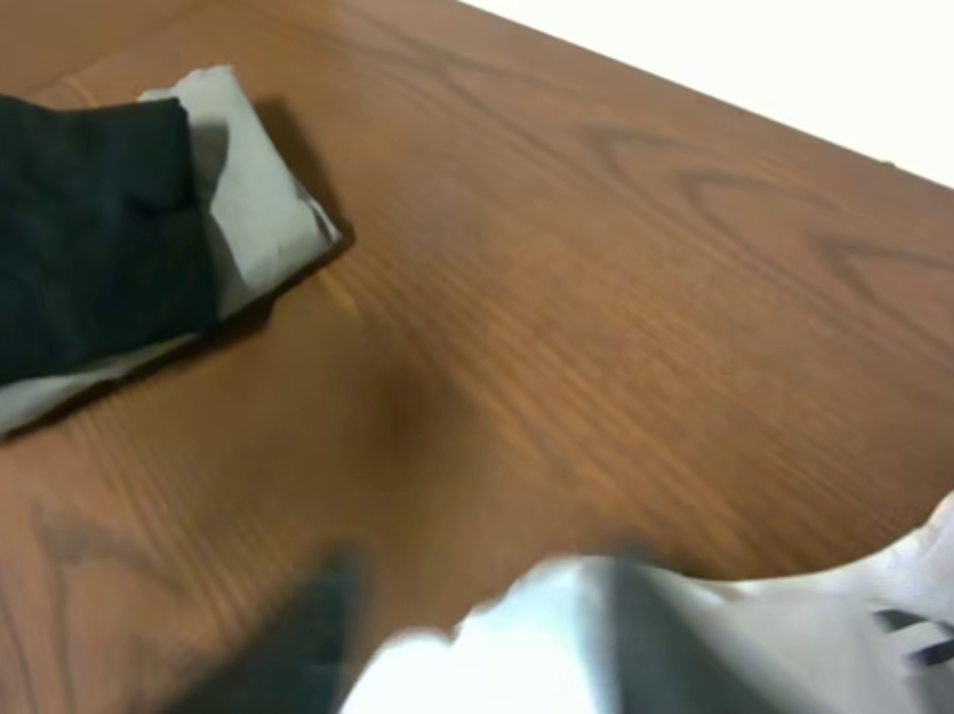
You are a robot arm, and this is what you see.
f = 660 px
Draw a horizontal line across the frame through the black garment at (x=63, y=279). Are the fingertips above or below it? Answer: below
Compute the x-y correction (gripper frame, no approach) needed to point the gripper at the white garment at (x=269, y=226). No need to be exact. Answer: left 15 cm / down 4 cm
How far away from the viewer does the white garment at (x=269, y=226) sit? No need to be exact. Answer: 45 cm
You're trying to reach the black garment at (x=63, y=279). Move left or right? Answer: left
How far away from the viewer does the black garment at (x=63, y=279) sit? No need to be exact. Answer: 37 cm
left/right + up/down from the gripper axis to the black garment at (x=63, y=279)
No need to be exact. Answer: left 24 cm / down 5 cm
